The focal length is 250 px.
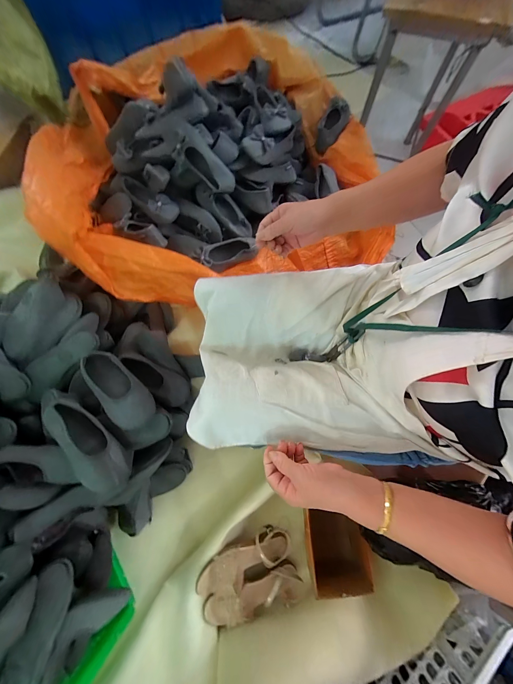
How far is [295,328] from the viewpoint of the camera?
48.0cm

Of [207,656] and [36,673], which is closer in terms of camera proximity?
[36,673]

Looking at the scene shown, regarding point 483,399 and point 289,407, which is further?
point 289,407

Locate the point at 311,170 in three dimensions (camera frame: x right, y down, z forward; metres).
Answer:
(0.224, -0.700, 1.036)

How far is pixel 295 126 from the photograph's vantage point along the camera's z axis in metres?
0.887

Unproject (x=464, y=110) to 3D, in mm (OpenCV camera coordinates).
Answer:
(911, -1012, 1109)

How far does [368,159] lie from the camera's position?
101.4 centimetres

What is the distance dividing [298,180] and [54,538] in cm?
131.8

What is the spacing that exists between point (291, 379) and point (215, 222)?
676 mm

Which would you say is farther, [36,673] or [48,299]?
[48,299]

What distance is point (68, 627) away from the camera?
49.2 cm

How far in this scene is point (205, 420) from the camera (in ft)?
1.358

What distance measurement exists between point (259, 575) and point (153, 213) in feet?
3.745

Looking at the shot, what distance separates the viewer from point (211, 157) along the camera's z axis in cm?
80.8

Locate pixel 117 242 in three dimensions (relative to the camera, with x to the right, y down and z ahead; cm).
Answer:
(-38.0, -27.2, 69.2)

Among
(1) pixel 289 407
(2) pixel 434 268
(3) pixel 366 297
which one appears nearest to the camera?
(2) pixel 434 268

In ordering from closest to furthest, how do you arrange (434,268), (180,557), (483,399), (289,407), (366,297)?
(483,399), (434,268), (289,407), (366,297), (180,557)

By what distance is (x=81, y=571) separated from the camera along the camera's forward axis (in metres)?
0.578

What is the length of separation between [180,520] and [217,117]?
4.211 ft

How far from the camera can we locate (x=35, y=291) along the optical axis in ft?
2.201

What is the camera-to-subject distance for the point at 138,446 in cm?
62.0

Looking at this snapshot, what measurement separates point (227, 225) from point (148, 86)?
2.694 feet

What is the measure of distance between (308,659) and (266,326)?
2.366ft
